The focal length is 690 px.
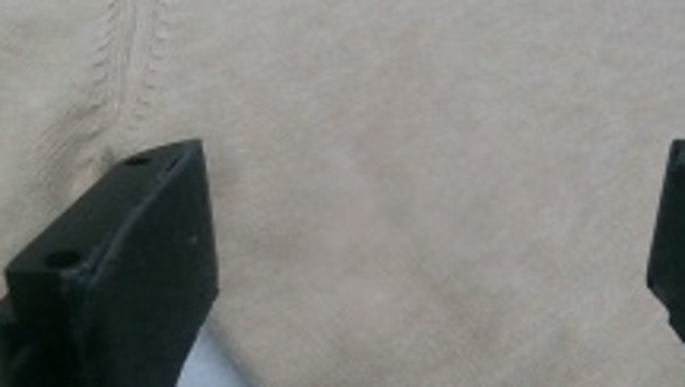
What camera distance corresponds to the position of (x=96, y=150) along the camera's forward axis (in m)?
0.175

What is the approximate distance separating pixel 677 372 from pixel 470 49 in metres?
0.104

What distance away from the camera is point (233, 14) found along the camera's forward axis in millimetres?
202

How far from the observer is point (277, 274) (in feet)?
0.504

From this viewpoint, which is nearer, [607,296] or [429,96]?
[607,296]

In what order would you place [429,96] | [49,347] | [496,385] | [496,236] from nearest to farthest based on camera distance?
[49,347], [496,385], [496,236], [429,96]

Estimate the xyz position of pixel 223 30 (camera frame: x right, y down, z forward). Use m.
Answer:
(-0.032, -0.045, 0.198)

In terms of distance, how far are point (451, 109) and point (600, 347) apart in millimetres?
72

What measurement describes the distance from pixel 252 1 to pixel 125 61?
40mm

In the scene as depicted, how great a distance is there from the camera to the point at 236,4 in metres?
0.204

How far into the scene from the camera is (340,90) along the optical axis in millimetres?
183

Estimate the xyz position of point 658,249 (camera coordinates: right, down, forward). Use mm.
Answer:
(51, 9, 107)

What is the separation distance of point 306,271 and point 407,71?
67 millimetres

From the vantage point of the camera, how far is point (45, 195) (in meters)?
0.170

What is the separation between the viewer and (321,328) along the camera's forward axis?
0.479 ft

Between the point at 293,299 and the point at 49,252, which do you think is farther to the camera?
the point at 293,299

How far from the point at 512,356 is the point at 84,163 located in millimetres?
112

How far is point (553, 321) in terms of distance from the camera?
0.150 m

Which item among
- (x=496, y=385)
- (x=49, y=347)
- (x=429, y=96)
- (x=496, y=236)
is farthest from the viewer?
(x=429, y=96)

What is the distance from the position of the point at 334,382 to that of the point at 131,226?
67 mm

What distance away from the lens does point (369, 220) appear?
6.34 inches

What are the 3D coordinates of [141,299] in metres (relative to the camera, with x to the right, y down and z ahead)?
(-0.025, 0.014, 0.088)

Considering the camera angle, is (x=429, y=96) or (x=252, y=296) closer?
(x=252, y=296)
